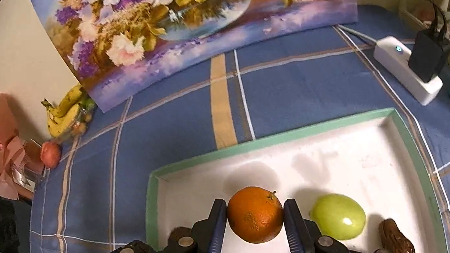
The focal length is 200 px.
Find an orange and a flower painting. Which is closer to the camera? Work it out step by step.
Orange: pixel (254, 210), depth ≈ 11.3 cm
Flower painting: pixel (130, 7), depth ≈ 21.7 cm
Depths: 11.3 < 21.7
Answer: orange
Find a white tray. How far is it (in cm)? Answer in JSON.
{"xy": [366, 156], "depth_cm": 18.6}
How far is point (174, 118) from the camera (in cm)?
27.5
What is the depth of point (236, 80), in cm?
27.3
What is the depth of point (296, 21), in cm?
28.5
